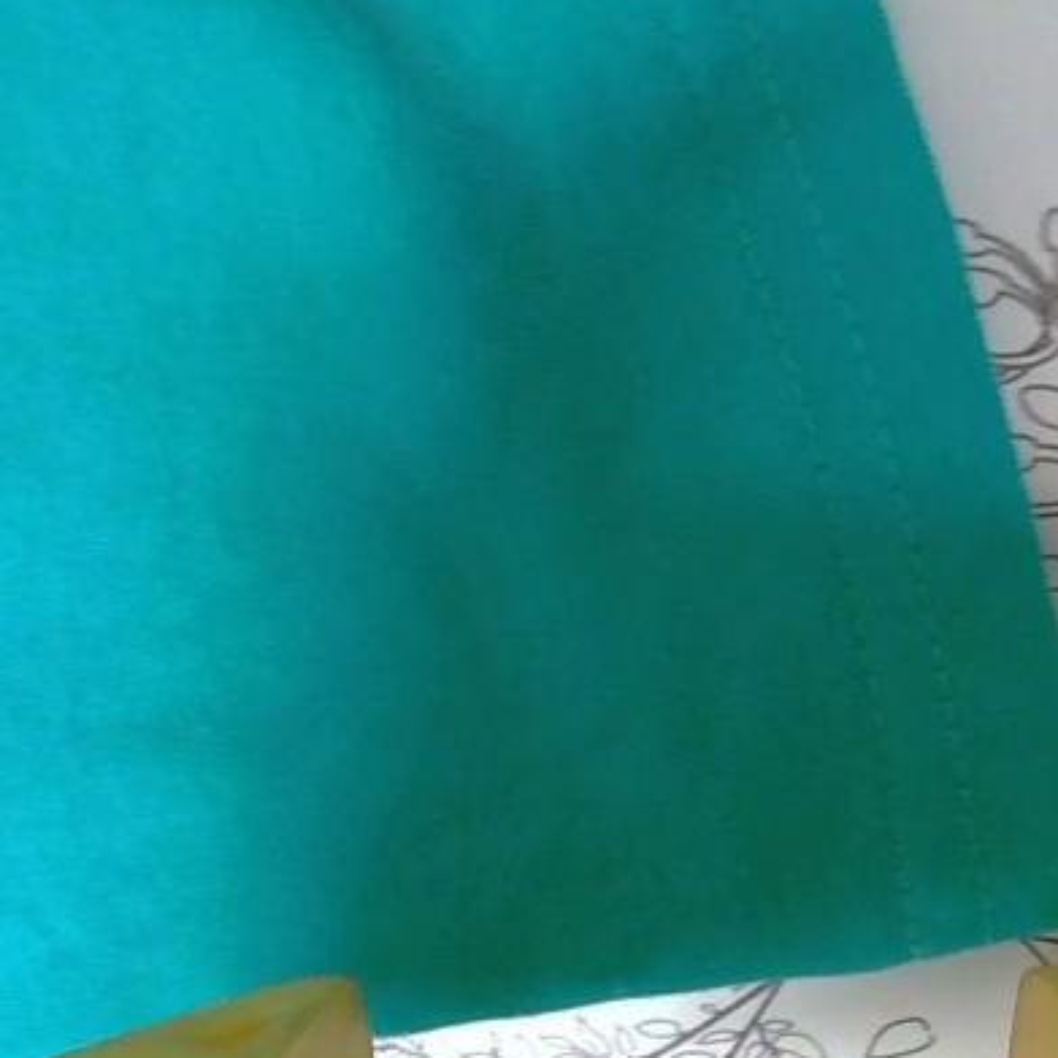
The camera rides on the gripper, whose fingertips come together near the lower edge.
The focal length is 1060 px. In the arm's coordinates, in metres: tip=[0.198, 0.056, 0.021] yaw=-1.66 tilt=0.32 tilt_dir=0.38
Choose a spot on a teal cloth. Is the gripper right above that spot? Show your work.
Teal cloth: pixel (420, 537)
Where the gripper would land: (706, 966)
Gap right in the picture: about -0.027 m
Gap up in the picture: about 0.043 m
Picture right, in the arm's axes = (cos(yaw), sin(yaw)) = (cos(-1.66), sin(-1.66)) = (-0.089, -0.996)
Picture up, in the arm's axes = (-sin(yaw), cos(yaw)) = (0.996, -0.089)
Move = gap right * picture right + gap up * picture up = -0.027 * (-0.089, -0.996) + 0.043 * (0.996, -0.089) = (0.045, 0.023) m
Target = tip + move = (0.198, 0.056) + (0.045, 0.023) = (0.243, 0.079) m
Distance to move = sqrt(0.045^2 + 0.023^2) = 0.051 m
Lined up (within 0.02 m)? 0.051 >= 0.02, so no
